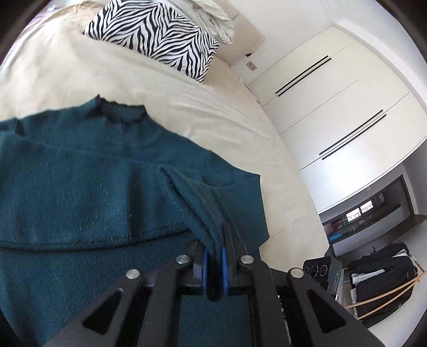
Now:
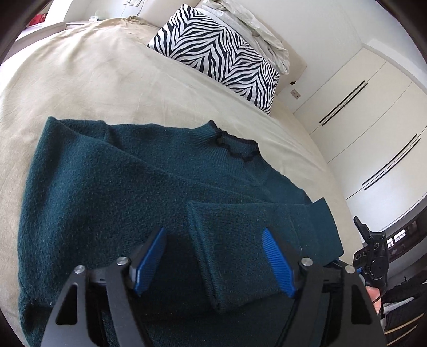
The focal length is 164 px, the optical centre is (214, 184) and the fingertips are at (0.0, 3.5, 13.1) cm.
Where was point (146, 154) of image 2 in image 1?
[37, 135]
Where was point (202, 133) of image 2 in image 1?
[84, 107]
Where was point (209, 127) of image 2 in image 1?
[93, 100]
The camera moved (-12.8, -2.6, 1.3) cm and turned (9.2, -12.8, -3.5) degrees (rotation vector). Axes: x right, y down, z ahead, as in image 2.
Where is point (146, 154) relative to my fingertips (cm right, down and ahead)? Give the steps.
Same point in image 1: (37, 135)
Lens distortion: too large to triangulate
Estimated depth ≈ 14.7 cm
Right of the camera ≈ -6.5 cm
Down from the camera ≈ -2.9 cm
Offset = (right, down, depth) - fingertips = (-6.5, -2.9, 14.7) - (0.0, 3.5, 13.1) = (-6.5, -6.4, 1.6) cm
Would closing now pinch that exact spot? no
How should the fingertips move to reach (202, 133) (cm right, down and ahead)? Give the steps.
Same point in image 1: (84, 107)
Lens distortion: too large to triangulate
Estimated depth ≈ 21.0 cm
Right of the camera ≈ -1.6 cm
Down from the camera ≈ -6.8 cm
Offset = (right, down, depth) - fingertips = (-1.6, -6.8, 21.0) - (0.0, 3.5, 13.1) = (-1.6, -10.3, 7.9) cm
Would closing now pinch that exact spot? no
